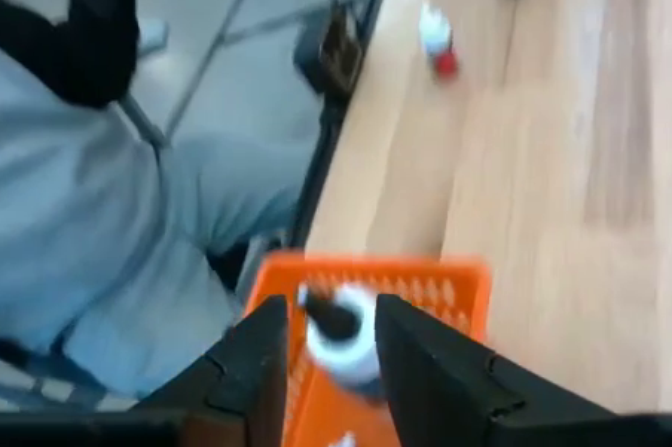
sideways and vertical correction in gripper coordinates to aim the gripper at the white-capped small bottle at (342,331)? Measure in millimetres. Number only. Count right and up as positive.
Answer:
(8, -27)
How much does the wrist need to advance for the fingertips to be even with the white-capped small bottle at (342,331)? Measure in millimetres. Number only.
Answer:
34
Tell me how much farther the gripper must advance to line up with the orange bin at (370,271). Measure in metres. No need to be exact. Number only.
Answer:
0.10
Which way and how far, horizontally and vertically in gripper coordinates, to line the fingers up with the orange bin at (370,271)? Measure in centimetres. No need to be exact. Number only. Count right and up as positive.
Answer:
(3, -4)
